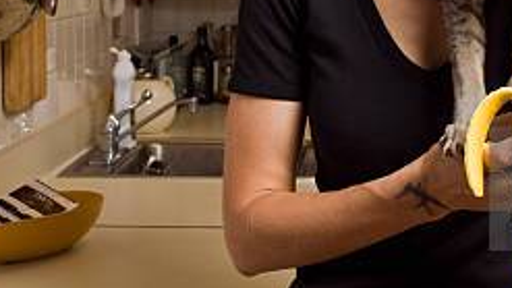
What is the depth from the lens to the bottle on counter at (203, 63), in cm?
381.2
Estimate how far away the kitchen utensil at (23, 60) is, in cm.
240.7
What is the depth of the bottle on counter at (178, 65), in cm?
377.7
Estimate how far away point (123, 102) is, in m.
2.990
